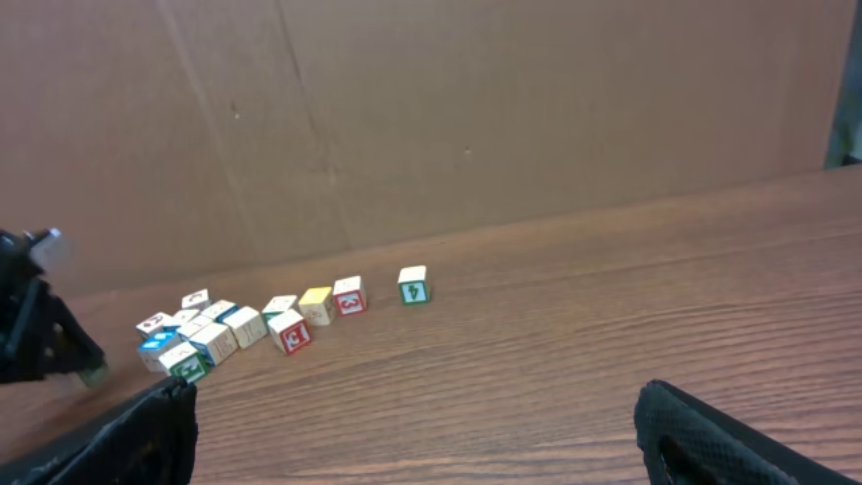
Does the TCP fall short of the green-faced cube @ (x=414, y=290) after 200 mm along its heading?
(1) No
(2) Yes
2
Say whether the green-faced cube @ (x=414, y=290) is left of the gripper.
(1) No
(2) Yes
2
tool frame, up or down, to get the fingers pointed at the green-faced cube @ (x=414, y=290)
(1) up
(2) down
2
